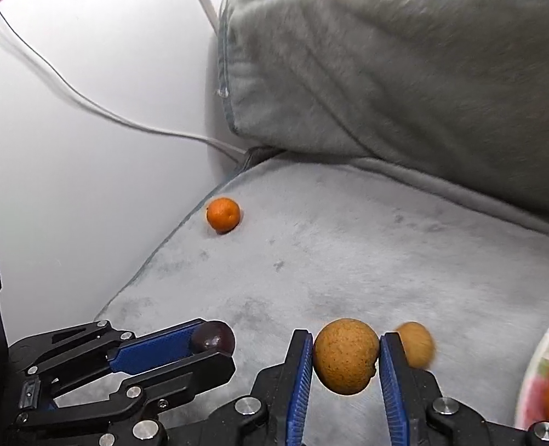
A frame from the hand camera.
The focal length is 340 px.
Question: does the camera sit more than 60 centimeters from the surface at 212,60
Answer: No.

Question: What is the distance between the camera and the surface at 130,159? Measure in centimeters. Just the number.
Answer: 37.7

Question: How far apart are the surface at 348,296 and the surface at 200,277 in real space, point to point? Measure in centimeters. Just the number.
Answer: 16.1

